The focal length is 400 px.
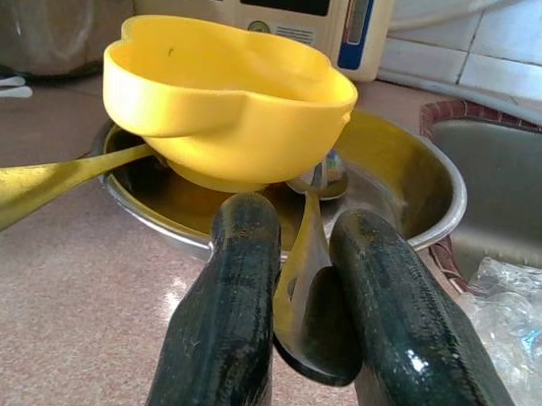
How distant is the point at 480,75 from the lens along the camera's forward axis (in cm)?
42.9

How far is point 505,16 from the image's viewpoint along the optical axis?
397 millimetres

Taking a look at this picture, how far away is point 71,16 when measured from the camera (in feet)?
0.880

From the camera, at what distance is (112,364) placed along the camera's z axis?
0.119 metres

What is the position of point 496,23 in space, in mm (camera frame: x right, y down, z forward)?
(235, -188, 402)

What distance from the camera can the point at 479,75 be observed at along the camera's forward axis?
1.408ft

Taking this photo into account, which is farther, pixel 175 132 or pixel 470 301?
pixel 175 132

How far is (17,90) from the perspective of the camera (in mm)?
235

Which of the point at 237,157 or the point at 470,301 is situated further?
the point at 237,157

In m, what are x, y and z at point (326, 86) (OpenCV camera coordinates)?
(0.031, -0.065, 0.219)

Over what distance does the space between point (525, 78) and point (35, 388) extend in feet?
1.626

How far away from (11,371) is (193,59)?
169mm

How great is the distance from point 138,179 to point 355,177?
0.373 ft

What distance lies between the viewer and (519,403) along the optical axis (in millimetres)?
92

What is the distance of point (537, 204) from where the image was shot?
0.395 meters

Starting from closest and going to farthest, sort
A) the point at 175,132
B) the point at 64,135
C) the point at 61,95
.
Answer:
the point at 175,132 → the point at 64,135 → the point at 61,95

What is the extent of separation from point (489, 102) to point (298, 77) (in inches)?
9.48
